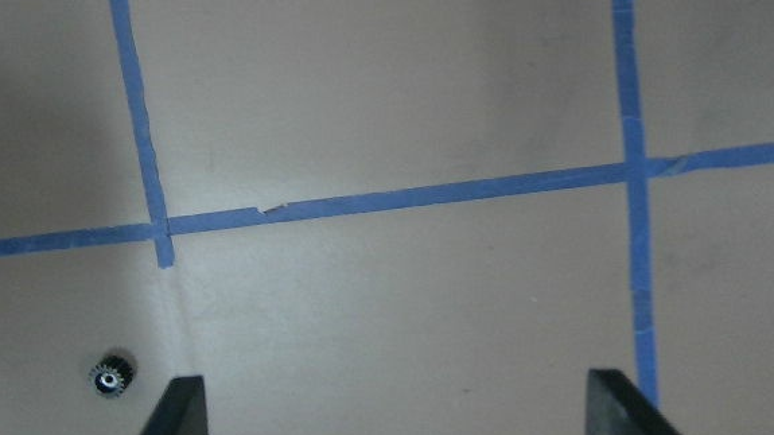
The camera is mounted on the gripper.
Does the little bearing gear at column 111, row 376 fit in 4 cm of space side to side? Yes
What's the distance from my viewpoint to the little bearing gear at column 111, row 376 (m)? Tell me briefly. The little bearing gear at column 111, row 376 is at a depth of 0.357 m.
